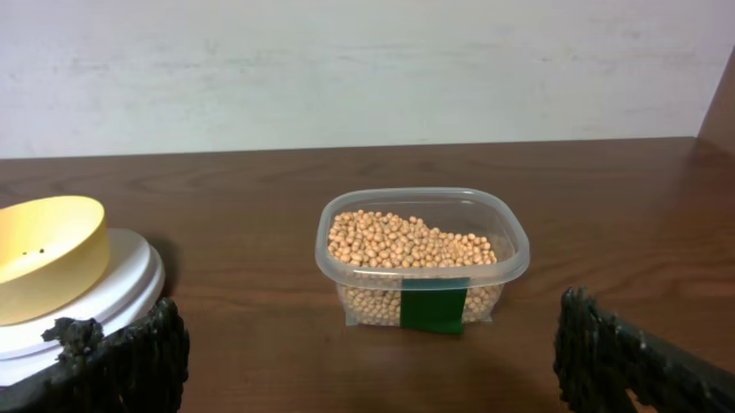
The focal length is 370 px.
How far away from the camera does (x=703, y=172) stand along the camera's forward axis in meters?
0.504

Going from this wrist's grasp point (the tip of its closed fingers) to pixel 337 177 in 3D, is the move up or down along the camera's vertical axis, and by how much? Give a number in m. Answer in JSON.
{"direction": "up", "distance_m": 0.074}

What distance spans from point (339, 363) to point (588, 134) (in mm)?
556

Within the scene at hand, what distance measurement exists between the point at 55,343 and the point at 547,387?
1.121 ft

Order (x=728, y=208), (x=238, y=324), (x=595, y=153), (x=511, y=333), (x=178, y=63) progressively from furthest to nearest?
1. (x=595, y=153)
2. (x=178, y=63)
3. (x=728, y=208)
4. (x=238, y=324)
5. (x=511, y=333)

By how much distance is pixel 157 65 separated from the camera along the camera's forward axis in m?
0.533

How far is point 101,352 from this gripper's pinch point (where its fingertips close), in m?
0.056

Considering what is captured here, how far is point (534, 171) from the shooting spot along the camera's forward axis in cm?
52.3

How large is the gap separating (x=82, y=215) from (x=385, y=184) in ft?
1.089

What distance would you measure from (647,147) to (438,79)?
1.142 ft

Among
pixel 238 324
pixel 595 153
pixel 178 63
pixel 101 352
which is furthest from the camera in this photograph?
pixel 595 153

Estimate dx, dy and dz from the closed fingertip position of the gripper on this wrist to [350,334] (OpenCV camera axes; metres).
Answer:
(-0.010, 0.068, 0.201)

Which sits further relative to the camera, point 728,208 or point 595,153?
point 595,153

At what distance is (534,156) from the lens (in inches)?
22.14

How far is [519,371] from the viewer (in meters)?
0.262

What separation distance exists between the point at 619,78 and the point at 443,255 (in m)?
0.478

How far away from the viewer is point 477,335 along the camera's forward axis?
29.0cm

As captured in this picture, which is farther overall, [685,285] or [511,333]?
[685,285]

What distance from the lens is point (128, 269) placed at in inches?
12.26

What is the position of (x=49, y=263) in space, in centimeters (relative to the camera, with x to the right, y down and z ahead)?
(-21.0, 3.9, 24.6)

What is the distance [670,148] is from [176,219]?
28.32 inches

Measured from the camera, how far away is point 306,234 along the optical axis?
0.414 m

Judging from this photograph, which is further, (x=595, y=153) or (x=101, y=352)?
(x=595, y=153)

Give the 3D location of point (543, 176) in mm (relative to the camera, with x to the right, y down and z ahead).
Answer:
(246, -39, 509)

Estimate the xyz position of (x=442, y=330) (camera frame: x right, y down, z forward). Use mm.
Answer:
(61, 98, 287)

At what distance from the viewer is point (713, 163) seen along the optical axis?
1.724 feet

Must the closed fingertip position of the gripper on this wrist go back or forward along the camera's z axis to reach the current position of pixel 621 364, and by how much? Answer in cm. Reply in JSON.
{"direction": "back", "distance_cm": 2.7}
